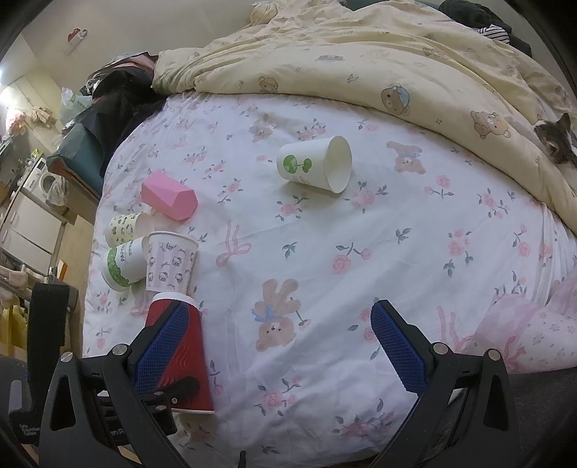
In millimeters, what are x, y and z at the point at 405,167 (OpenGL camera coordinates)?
(166, 94, -248)

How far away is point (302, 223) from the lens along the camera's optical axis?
0.269 metres

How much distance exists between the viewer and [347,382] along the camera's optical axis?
0.526 feet

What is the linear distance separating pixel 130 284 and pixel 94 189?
1.445ft

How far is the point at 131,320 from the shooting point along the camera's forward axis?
0.853 feet

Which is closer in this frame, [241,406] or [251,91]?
[241,406]

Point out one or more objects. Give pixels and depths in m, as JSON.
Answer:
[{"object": "cream duvet", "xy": [360, 61], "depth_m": 0.297}]

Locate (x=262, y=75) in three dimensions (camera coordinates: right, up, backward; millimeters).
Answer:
(-38, 369, -398)

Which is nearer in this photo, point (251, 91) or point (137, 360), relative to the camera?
point (137, 360)

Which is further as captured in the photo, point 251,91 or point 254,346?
point 251,91

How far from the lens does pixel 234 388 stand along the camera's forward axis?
185mm

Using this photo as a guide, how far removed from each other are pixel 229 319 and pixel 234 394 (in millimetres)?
86

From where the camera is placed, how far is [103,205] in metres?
0.415

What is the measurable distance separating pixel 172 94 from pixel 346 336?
1.073 meters

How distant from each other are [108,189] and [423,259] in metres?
0.669

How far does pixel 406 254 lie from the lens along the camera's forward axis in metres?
0.204

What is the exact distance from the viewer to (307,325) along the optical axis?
20.4 cm

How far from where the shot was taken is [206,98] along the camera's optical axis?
1.836 feet
